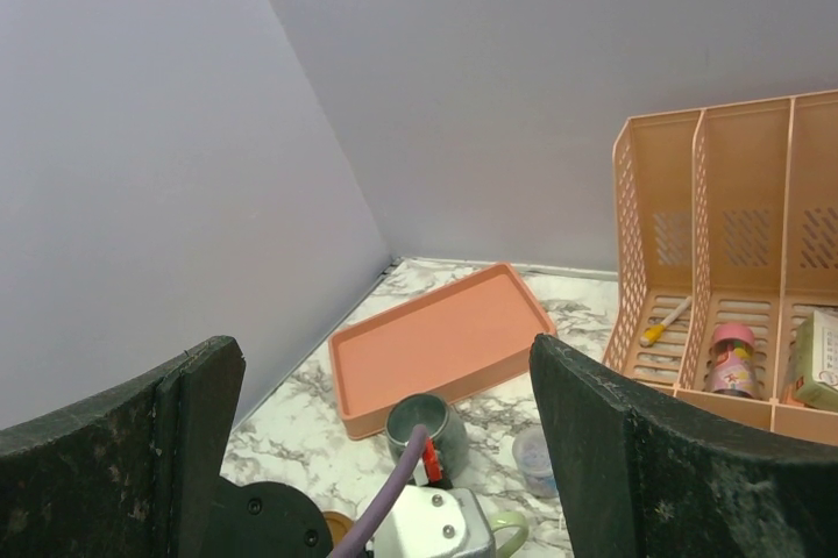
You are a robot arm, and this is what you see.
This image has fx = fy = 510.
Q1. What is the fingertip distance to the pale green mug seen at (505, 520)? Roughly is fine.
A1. Around 39 cm.

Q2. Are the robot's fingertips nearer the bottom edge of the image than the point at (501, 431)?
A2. No.

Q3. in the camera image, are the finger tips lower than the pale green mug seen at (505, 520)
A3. No.

